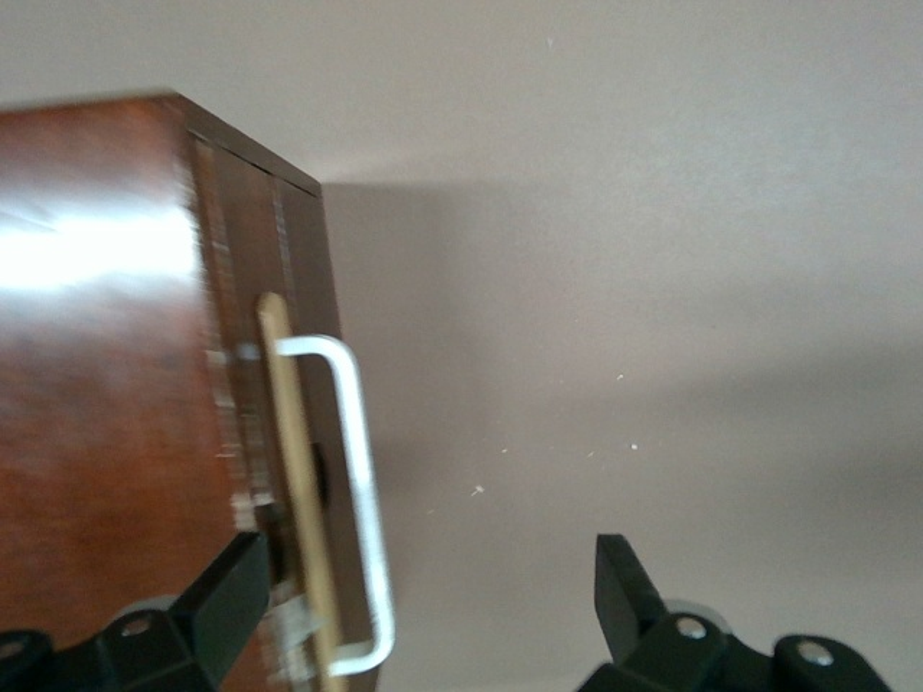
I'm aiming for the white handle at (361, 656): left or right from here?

left

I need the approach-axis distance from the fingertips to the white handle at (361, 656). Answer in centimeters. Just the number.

9.6

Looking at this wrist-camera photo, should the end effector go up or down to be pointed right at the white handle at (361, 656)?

down

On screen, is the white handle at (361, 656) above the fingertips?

no

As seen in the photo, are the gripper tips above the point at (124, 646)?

yes

